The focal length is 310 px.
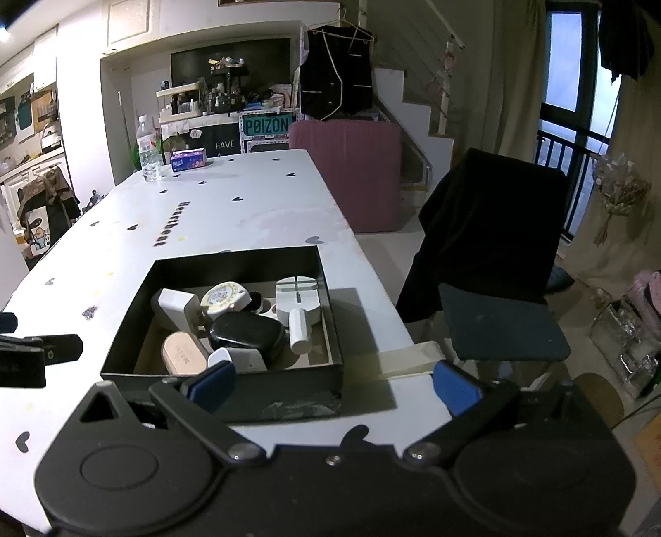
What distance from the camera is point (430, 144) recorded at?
2.060 m

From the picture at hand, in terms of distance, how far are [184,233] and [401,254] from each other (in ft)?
4.949

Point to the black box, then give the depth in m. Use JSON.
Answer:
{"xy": [231, 264], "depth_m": 0.340}

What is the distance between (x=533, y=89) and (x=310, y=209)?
2.558 meters

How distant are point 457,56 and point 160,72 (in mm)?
2326

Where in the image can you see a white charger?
[237, 358]

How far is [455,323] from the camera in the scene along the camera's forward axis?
804 mm

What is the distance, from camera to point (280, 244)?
0.488m

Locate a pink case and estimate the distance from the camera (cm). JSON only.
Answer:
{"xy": [184, 352], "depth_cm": 24.3}

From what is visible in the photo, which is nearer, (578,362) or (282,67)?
(578,362)

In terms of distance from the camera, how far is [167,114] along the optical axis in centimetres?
168.1

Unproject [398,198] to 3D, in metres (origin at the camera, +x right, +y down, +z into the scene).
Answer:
(0.412, -0.597, 2.011)

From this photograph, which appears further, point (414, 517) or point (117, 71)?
point (117, 71)

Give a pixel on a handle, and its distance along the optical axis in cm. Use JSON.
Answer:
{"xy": [298, 313], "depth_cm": 29.8}

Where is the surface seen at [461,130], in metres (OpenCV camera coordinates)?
(1.078, -1.362, 2.284)

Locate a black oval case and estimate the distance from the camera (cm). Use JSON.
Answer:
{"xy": [247, 336], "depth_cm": 27.9}

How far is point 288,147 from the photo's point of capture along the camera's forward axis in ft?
6.251

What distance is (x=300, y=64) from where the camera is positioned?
5.159ft

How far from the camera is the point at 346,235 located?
1.704 ft

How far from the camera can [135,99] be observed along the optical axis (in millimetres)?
1790

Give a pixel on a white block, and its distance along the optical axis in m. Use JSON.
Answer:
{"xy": [178, 305], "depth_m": 0.287}

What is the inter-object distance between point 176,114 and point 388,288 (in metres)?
1.861

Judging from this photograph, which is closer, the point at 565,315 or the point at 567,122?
the point at 565,315
